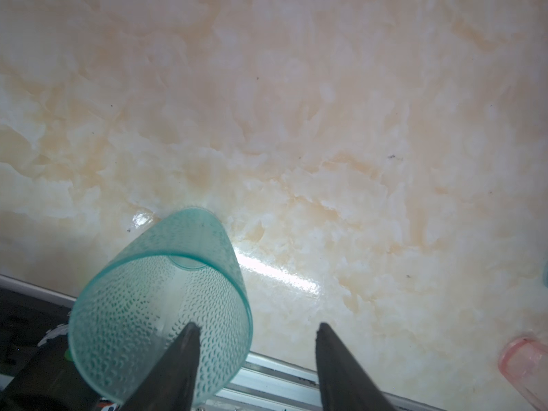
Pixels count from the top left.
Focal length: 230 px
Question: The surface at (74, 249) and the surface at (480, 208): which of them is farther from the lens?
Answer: The surface at (480, 208)

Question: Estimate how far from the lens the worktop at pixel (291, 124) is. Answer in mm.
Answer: 205 millimeters

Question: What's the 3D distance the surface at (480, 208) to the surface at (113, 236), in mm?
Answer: 376 millimeters

